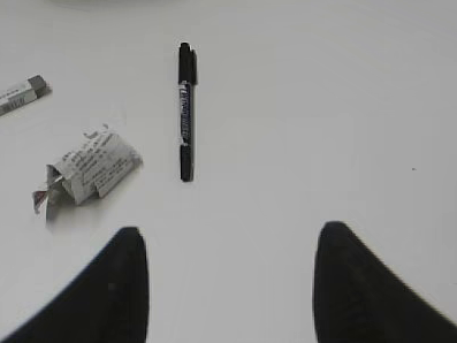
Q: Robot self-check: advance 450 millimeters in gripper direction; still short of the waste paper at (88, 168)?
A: no
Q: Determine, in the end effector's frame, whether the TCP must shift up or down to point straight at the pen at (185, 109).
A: down
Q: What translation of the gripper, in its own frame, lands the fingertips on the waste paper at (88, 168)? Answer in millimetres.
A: left: 92 millimeters, down: 91 millimeters, forward: 237 millimeters
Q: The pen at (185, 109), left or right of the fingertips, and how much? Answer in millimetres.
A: left: 31 millimeters
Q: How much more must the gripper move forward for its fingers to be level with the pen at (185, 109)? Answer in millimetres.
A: 311 millimeters
